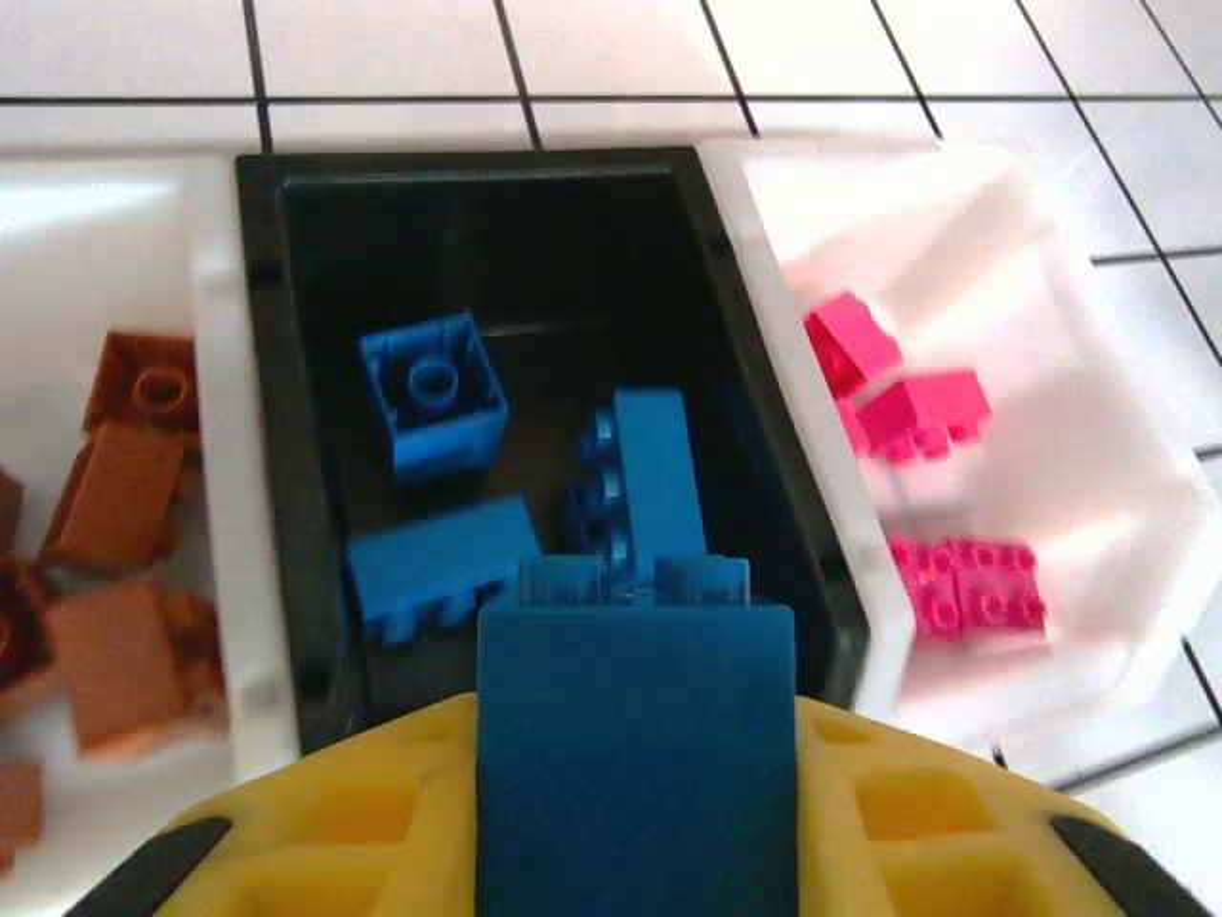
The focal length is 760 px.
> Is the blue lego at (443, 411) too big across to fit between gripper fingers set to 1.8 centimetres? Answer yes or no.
Yes.
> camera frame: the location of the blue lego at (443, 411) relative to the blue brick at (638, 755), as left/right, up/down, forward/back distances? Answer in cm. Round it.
Left 5 centimetres, up 4 centimetres, forward 14 centimetres.
